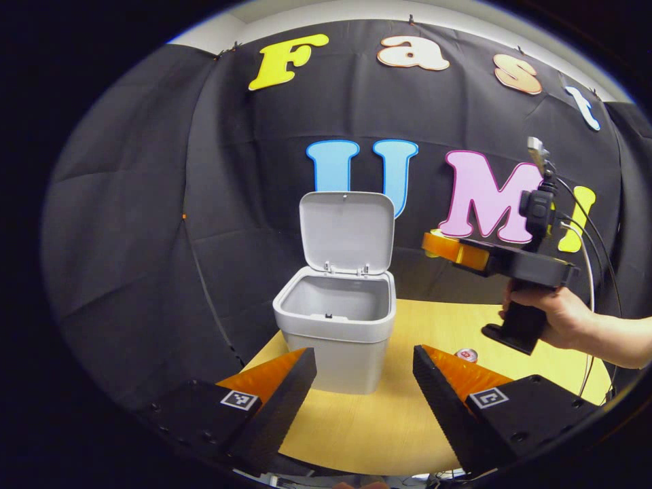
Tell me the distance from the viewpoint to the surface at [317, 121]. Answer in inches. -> It's roughly 22.3 in from the lens.
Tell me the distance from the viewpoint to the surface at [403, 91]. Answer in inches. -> It's roughly 17.8 in from the lens.
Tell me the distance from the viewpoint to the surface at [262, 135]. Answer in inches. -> It's roughly 24.8 in from the lens.
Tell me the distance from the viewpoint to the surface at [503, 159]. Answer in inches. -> It's roughly 17.2 in from the lens.
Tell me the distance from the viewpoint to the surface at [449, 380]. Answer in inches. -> It's roughly 3.0 in from the lens.
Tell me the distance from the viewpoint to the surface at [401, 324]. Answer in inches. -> It's roughly 25.6 in from the lens.
